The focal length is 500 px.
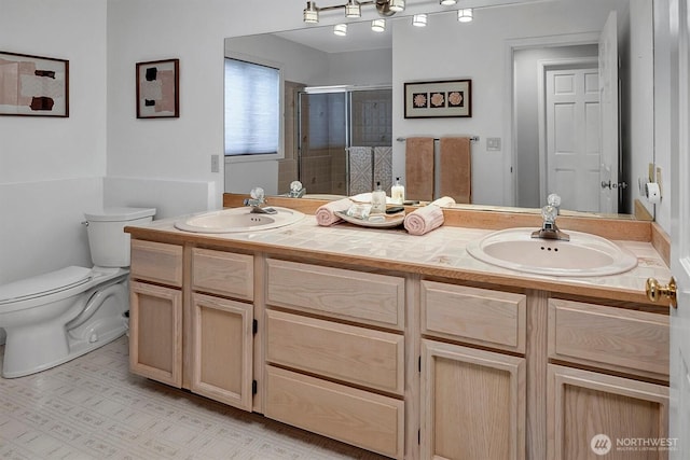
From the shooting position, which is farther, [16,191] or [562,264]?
[16,191]

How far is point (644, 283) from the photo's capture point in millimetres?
1350

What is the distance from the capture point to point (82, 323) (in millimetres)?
2867

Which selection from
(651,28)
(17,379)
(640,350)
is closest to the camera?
(640,350)

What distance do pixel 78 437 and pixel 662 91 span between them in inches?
98.7

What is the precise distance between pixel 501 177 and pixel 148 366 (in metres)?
1.82

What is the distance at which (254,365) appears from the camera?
2.01 meters

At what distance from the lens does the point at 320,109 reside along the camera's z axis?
2570 mm

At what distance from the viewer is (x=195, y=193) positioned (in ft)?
9.71

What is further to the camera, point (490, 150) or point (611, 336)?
point (490, 150)

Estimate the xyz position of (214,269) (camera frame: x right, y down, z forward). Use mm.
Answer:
(-542, 165, 2074)

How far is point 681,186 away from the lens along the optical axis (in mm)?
912

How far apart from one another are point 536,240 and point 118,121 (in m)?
2.75

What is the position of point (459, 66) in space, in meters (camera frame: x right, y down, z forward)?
(0.50, -0.71, 2.18)

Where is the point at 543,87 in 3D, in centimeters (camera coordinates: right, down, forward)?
(80, -57, 203)

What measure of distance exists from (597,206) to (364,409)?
122 cm

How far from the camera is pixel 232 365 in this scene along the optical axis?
2.07 meters

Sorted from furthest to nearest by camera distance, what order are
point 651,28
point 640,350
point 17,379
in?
point 17,379 > point 651,28 > point 640,350

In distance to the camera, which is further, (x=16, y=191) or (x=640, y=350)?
(x=16, y=191)

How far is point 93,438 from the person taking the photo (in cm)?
202

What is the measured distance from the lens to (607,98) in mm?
1936

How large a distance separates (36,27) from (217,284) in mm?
2123

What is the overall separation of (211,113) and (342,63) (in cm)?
88
